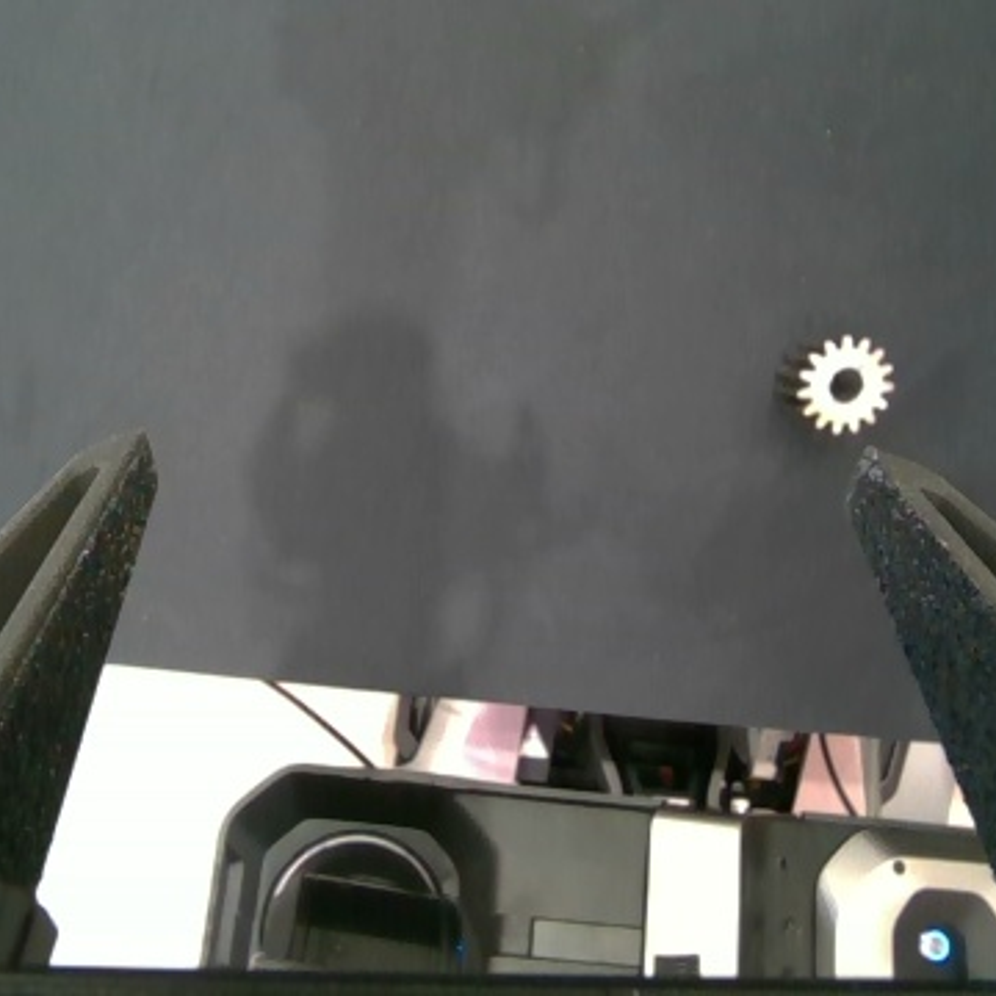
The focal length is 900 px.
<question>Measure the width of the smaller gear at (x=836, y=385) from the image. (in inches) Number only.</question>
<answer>1.7</answer>
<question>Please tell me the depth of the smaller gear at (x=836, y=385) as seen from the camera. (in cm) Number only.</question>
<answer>39.8</answer>
